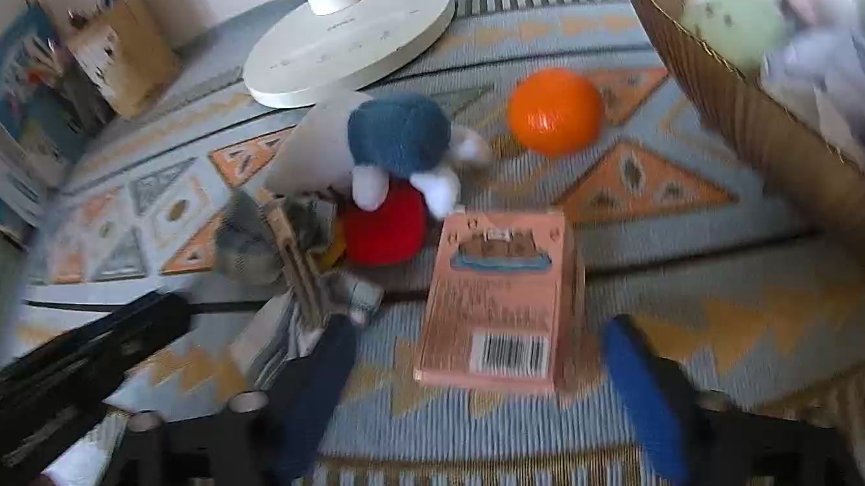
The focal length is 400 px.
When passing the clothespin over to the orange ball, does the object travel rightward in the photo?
Yes

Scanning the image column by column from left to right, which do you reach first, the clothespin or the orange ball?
The clothespin

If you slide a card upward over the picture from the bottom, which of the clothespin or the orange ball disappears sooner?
The clothespin

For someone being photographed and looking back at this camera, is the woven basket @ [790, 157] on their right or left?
Left

